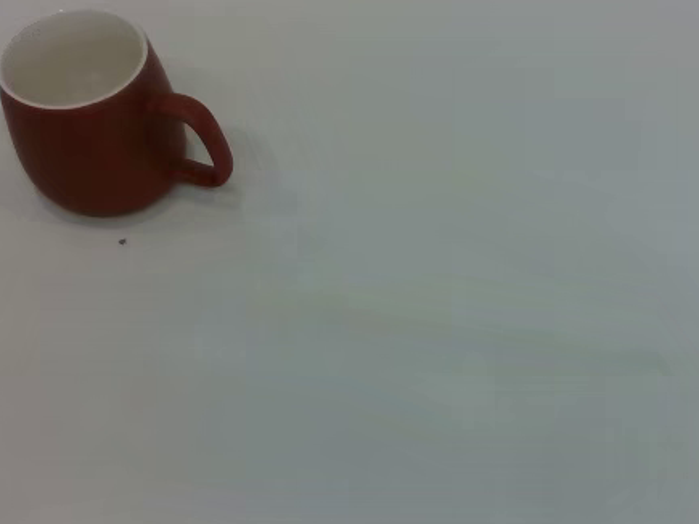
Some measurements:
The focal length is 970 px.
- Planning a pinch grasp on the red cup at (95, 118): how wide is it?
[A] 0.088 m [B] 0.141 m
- [A]
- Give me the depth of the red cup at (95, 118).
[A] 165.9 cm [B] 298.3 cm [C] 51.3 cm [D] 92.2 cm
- [C]
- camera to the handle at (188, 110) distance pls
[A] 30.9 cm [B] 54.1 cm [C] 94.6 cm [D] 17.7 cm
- [B]
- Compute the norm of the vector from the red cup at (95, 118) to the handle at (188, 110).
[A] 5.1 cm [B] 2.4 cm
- [A]
